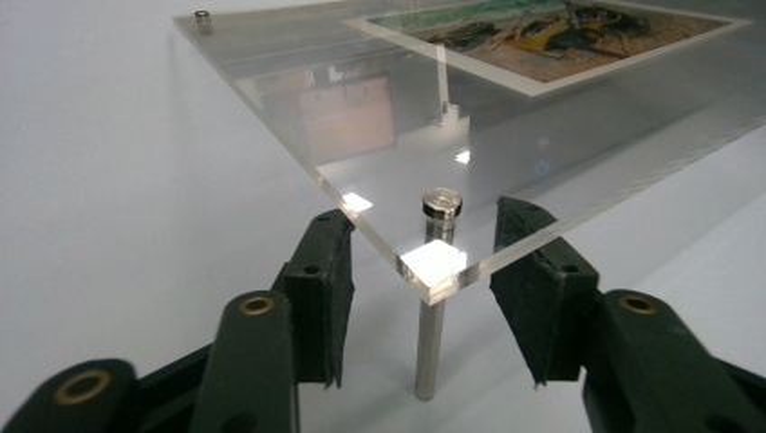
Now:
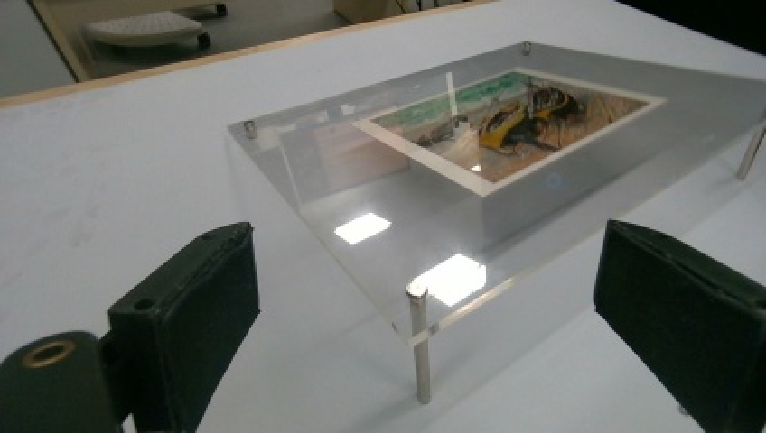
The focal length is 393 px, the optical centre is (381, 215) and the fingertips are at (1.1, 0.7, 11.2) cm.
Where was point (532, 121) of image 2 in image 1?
[580, 31]
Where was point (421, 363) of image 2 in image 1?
[429, 338]
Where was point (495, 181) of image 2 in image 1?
[547, 81]
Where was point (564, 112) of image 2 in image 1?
[621, 26]
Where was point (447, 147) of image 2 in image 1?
[470, 46]
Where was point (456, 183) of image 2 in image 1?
[489, 80]
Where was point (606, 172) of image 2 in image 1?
[694, 95]
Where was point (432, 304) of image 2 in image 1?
[465, 235]
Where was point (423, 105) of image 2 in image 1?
[434, 11]
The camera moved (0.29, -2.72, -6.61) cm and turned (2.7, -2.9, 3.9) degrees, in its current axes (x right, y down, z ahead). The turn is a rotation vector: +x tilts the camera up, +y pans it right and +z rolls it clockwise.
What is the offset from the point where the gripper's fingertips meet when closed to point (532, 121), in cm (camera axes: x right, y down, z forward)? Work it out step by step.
Match in image 1: (580, 31)
Lens distortion: small
With the camera's turn undone = (580, 31) rotated by (-2.7, 2.9, -3.9) degrees = (588, 35)
Parallax in y = 35 - 121 = -86 px
Pixels from centre = 35 - 215 = -180 px
Depth = (focal length * move down - pixels from centre * move ahead) / parallax = (393 * (-2.72) - (-180) * (-6.61)) / (-86) = (-1068.96 - 1189.8) / (-86) = -2258.76 / (-86) = 26.3 cm
Right of the camera = (x - centre x) * depth / focal length = (532 - 381) * 26.3 / 393 = 10.1 cm
Down from the camera = (y - centre y) * depth / focal length = (121 - 215) * 26.3 / 393 = -6.3 cm
Offset = (right, down, depth) - fingertips = (10.1, -6.3, 26.3) - (1.1, 0.7, 11.2) = (9.0, -7.0, 15.1) cm
Between the fingers? no
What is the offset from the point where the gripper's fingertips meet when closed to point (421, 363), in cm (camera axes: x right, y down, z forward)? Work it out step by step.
Match in image 1: (429, 338)
Lens distortion: small
With the camera's turn undone = (429, 338) rotated by (-2.7, 2.9, -3.9) degrees = (459, 355)
Parallax in x = 459 - 421 = 38 px
Pixels from centre = 459 - 381 = 78 px
Depth = (focal length * move right - pixels from centre * move ahead) / parallax = (393 * 0.29 - 78 * (-6.61)) / 38 = (113.97 - (-515.58)) / 38 = 629.55 / 38 = 16.6 cm
Right of the camera = (x - centre x) * depth / focal length = (421 - 381) * 16.6 / 393 = 1.7 cm
Down from the camera = (y - centre y) * depth / focal length = (363 - 215) * 16.6 / 393 = 6.3 cm
Offset = (right, down, depth) - fingertips = (1.7, 6.3, 16.6) - (1.1, 0.7, 11.2) = (0.6, 5.6, 5.4) cm
Between the fingers? no
